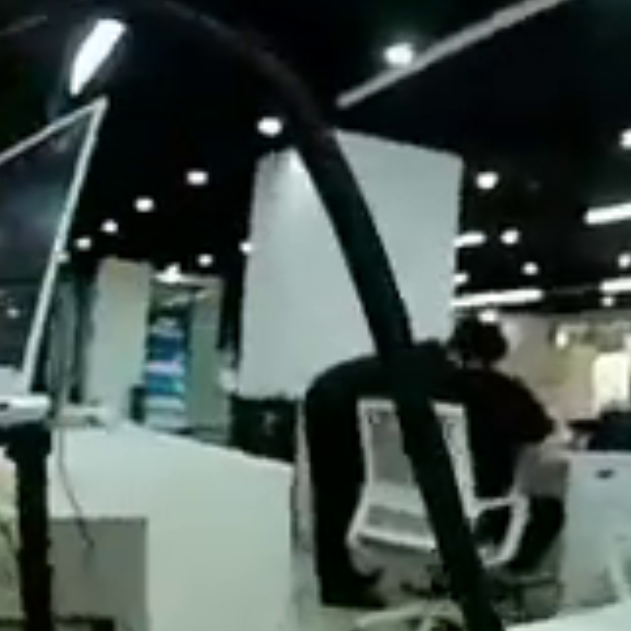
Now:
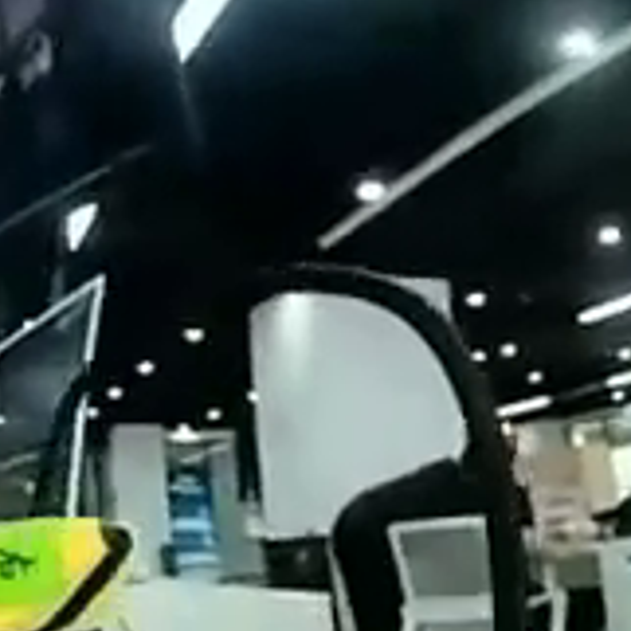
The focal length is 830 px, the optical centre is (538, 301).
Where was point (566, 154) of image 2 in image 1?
[603, 50]
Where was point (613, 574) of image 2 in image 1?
[579, 487]
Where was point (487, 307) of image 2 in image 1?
[496, 191]
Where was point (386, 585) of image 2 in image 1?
[349, 463]
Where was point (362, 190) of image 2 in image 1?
[391, 52]
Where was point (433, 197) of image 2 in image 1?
[460, 71]
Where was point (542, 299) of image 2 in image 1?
[552, 192]
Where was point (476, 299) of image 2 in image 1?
[486, 181]
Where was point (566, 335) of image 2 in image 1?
[569, 231]
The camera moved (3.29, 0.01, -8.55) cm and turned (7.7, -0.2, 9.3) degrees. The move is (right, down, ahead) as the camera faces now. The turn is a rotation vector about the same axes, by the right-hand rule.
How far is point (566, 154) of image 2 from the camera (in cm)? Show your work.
Match in image 1: (603, 50)
Lens distortion: too large to triangulate
Estimated depth ≈ 454.6 cm
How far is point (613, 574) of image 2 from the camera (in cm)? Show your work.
Match in image 1: (579, 487)
Lens distortion: too large to triangulate
Estimated depth ≈ 309.2 cm
